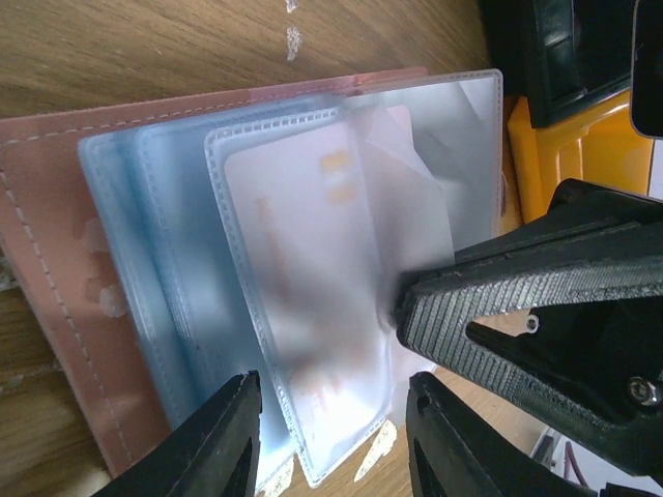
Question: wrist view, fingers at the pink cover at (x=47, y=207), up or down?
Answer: Camera frame says up.

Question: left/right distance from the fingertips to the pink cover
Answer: Estimate: 5.1 cm to the left.

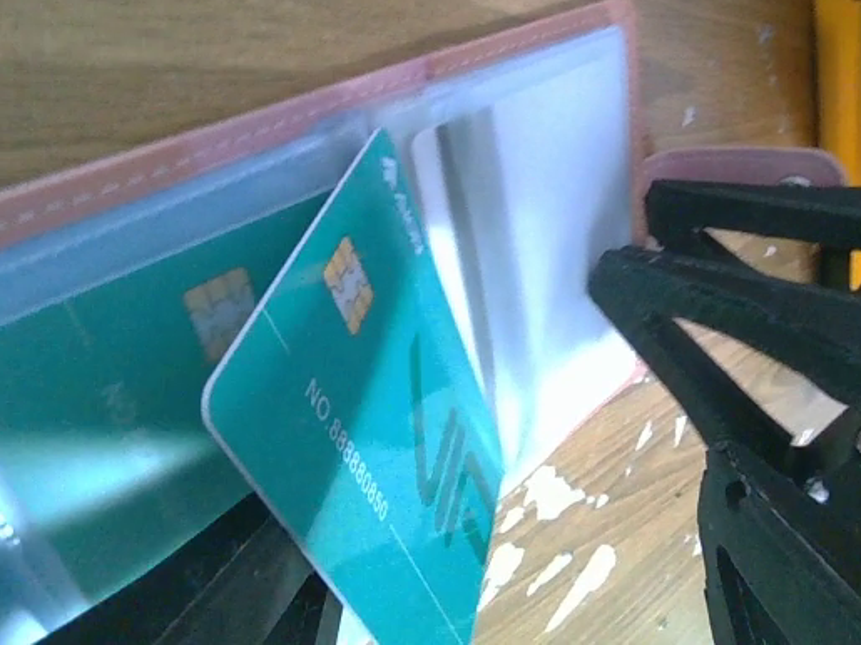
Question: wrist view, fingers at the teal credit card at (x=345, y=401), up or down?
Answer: Camera frame says up.

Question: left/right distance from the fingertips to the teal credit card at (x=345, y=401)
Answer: Estimate: 2.3 cm to the left.

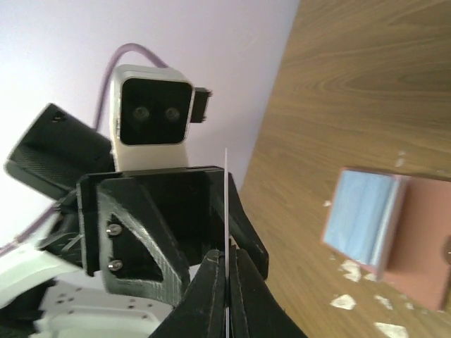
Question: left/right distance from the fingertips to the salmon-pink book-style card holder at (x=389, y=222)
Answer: Estimate: 15.8 cm to the right.

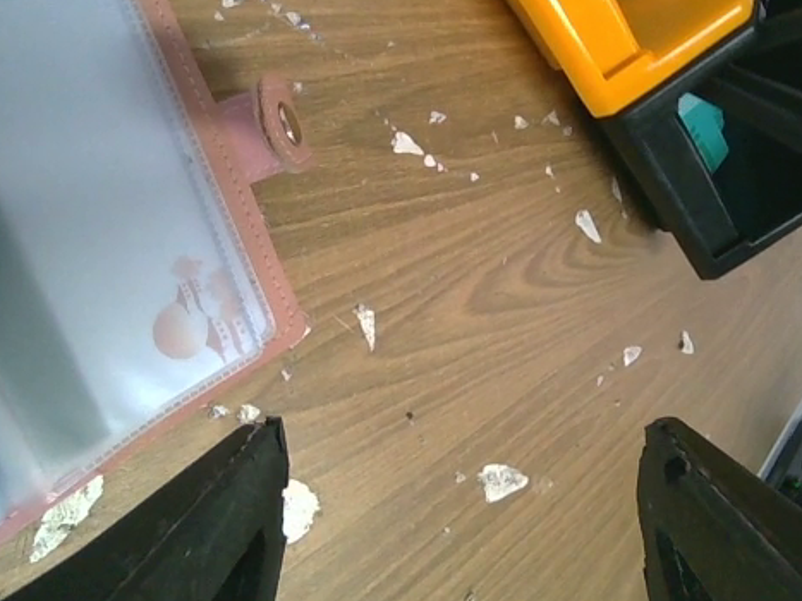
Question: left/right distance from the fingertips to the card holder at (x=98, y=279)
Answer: Estimate: 7.3 cm to the left.

